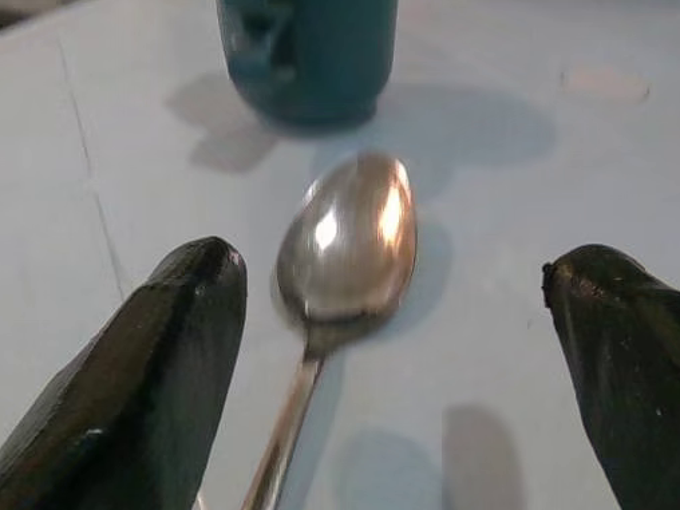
Question: What's the depth to the spot at <557, 281>? No need to be exact.
Answer: 10 cm.

Question: What's the depth to the spot at <181, 289>? No need to be exact.
Answer: 8 cm.

Question: What's the depth to the spot at <38, 335>? No need to be exact.
Answer: 15 cm.

Question: What's the depth to the spot at <368, 332>? No need to be exact.
Answer: 15 cm.

Question: What's the depth to the spot at <363, 126>? No need to be exact.
Answer: 24 cm.

